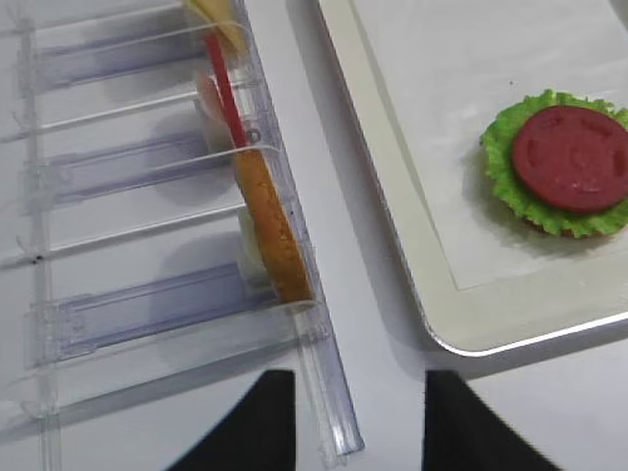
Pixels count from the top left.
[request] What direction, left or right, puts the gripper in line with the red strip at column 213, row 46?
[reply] left
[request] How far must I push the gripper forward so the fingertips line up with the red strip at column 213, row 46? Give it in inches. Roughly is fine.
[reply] 12 in
